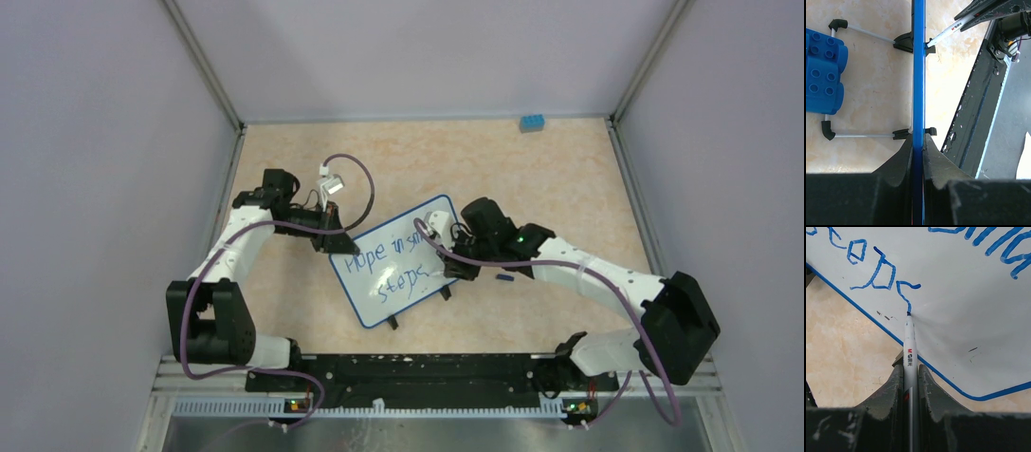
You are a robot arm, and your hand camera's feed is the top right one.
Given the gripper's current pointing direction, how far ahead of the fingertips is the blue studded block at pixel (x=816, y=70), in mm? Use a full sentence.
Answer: Along the gripper's pointing direction, the blue studded block at pixel (x=816, y=70) lies ahead of the fingertips by 92 mm.
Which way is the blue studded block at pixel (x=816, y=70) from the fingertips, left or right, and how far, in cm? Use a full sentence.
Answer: The horizontal offset in the image from the tool tip to the blue studded block at pixel (x=816, y=70) is 11.0 cm left.
